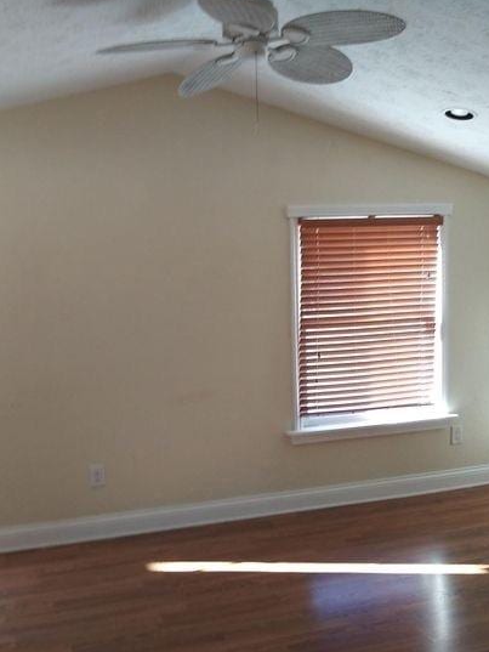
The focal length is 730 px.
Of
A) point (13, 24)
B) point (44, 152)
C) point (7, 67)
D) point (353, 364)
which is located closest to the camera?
point (13, 24)

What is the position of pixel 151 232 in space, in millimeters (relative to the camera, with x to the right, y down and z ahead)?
(-550, -547, 4313)

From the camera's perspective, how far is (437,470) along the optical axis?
16.8 ft

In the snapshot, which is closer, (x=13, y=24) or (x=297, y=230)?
(x=13, y=24)

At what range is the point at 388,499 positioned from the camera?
16.1ft

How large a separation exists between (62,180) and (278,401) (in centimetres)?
187

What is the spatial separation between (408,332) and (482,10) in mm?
2429

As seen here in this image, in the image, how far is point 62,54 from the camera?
10.9ft

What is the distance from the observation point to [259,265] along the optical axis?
456cm

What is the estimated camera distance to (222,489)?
4.52 meters

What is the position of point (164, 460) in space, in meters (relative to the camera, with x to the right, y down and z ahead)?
(-0.49, 0.82, 4.39)

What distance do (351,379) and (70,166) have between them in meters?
2.22

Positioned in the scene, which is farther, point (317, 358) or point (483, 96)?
point (317, 358)

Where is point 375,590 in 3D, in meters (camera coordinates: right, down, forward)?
(0.63, 1.27, 3.50)

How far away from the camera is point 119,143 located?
167 inches

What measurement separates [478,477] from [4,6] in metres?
4.25

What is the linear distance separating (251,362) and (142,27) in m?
2.07

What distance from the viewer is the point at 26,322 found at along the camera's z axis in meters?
4.07

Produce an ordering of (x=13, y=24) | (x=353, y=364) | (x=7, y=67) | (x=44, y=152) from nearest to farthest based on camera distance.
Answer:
(x=13, y=24) → (x=7, y=67) → (x=44, y=152) → (x=353, y=364)

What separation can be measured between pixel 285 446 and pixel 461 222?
6.38 ft

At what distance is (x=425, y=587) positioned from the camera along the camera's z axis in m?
3.53

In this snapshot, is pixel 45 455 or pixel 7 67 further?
pixel 45 455

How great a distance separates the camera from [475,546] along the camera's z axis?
4.04m
